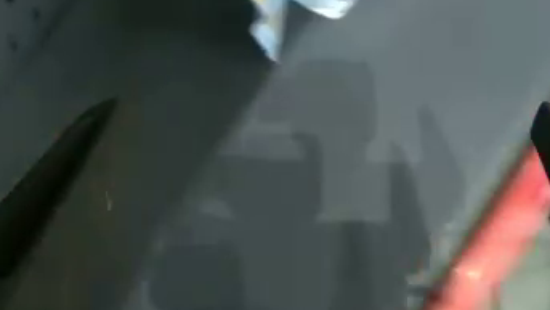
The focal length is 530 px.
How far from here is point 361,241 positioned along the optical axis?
27.3cm

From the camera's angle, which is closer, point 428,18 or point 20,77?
point 428,18

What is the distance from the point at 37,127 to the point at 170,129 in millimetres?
100

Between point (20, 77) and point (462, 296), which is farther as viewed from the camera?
point (20, 77)

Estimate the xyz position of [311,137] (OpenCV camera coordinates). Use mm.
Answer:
(21, -10, 294)

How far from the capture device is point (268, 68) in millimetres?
311

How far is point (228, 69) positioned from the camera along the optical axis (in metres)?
0.321

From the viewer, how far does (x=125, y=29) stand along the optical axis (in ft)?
1.146

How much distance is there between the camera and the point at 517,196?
25.6 centimetres

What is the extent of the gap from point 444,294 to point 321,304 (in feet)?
0.202

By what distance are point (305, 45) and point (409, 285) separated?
144 millimetres

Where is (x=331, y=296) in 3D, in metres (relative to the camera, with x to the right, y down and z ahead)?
(0.029, 0.072, 0.272)

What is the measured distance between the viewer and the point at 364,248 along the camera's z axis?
272mm

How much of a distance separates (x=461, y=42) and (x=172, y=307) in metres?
0.214

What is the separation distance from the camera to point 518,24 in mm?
266

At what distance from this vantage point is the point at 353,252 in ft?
0.897

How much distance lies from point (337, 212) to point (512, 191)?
0.288ft

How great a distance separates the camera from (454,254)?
0.847 ft

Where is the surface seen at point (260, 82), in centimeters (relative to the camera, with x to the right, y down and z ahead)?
(-0.8, -4.3, 31.2)
